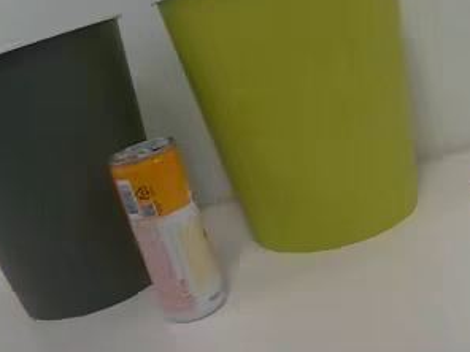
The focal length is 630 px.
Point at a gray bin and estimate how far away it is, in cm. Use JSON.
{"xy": [42, 172], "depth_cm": 48.9}
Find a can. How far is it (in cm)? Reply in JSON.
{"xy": [170, 230], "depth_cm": 44.7}
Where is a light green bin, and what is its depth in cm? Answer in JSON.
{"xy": [305, 107], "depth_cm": 46.5}
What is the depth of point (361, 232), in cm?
51.2
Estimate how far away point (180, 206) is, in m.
0.45
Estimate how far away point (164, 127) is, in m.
0.69
